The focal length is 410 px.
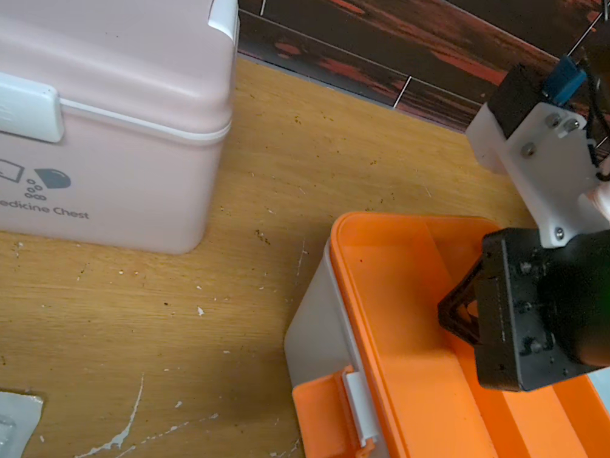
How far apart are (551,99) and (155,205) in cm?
26.7

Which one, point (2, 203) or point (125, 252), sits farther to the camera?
point (125, 252)

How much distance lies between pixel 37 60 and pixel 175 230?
0.445ft

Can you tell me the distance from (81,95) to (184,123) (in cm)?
4.9

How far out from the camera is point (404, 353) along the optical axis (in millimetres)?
242

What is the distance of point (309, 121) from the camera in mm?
547

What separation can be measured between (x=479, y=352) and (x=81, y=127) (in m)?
0.247

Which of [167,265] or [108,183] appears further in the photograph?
[167,265]

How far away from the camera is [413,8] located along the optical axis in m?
0.551

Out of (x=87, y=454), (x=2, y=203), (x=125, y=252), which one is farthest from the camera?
(x=125, y=252)

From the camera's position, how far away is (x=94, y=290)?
1.111 feet

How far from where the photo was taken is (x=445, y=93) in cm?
64.7

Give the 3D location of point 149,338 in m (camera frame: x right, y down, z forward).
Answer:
(-0.110, 0.077, 0.326)

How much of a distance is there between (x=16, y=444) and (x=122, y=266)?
0.128 metres

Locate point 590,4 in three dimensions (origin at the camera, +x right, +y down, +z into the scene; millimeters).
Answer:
(413, -307, 548)

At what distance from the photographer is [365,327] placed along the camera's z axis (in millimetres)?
206

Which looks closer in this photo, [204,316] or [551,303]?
[551,303]

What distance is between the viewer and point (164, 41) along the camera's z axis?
0.909ft

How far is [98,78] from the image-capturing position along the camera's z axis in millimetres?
248

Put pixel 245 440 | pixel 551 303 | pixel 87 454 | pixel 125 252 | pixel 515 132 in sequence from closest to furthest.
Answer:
pixel 551 303
pixel 515 132
pixel 87 454
pixel 245 440
pixel 125 252

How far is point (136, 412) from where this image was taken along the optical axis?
29.3cm

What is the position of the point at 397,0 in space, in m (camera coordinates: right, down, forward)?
(0.124, -0.276, 0.544)
